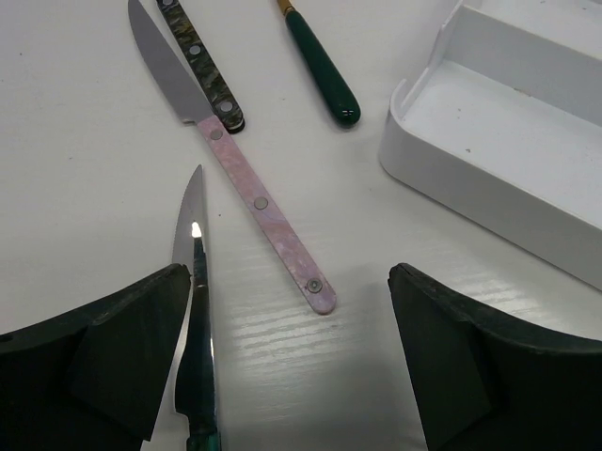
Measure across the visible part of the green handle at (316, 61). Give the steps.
Actual size ≈ 1.3 cm
Opposite edges: (308, 66), (329, 56)
Size in pixels = √((329 − 308)² + (66 − 56)²) = 23 px
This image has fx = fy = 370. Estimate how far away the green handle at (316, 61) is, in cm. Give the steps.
Distance from the camera = focal length × actual size / size in pixels = 370 × 1.3 / 23 = 20.9 cm
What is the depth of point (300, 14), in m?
0.222
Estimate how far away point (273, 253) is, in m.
0.169
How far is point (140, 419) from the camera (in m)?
0.107
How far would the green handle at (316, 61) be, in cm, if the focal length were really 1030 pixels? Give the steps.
Distance from the camera = focal length × actual size / size in pixels = 1030 × 1.3 / 23 = 58.2 cm
